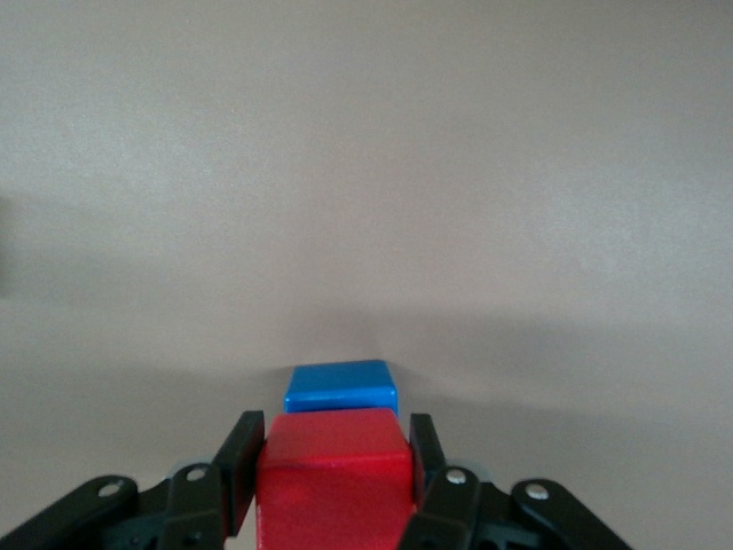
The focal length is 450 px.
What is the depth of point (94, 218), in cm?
22.2
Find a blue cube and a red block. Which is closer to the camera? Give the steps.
Blue cube: at (341, 386), depth ≈ 19.4 cm
Red block: at (335, 479), depth ≈ 13.2 cm
Depths: 13.2 < 19.4
Closer: red block
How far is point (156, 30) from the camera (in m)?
0.218
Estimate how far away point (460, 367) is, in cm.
23.9
